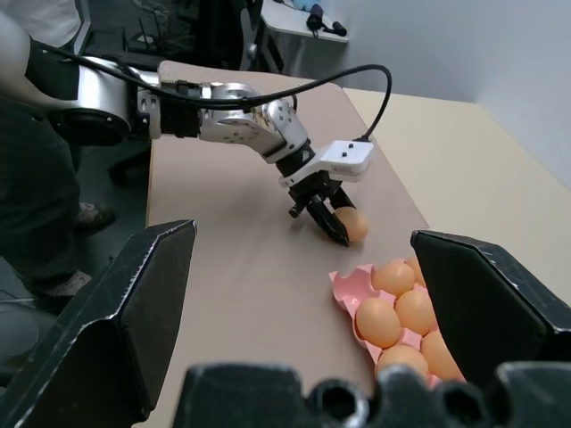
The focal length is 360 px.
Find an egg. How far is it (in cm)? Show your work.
Location: (377, 323)
Opposite edges: (356, 311), (400, 333)
Size in pixels = √((400 - 356)² + (333 - 311)²) = 49 px
Real size ≈ 4.4 cm
Distance from the camera = focal length × real size / size in pixels = 360 × 4.4 / 49 = 32.3 cm
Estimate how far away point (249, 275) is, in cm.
38.2
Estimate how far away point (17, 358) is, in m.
0.385
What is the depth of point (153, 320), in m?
0.069
